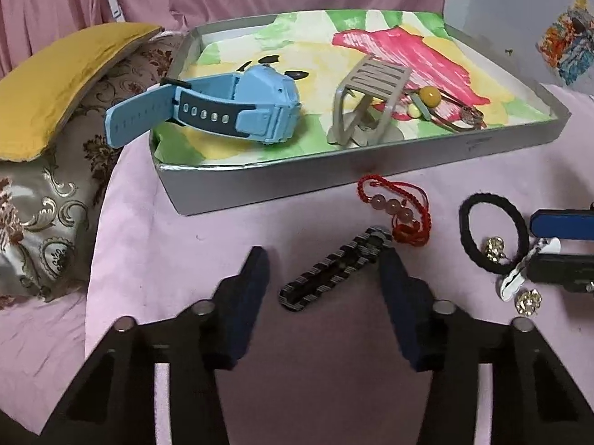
Input: Which way, up or down in the image, would the yellow bead have to slide to end up at the grey tray @ (246, 186)?
Output: down
Input: To reach the yellow bead, which way would the blue watch need to slide across the image, right or left?
Output: right
Input: Which direction, right or left, would a robot push the striped hair clip to get it to the yellow bead?
Output: right
Input: What horizontal direction, left or right, takes the grey tray @ (246, 186) to the yellow bead in this picture?
Output: right
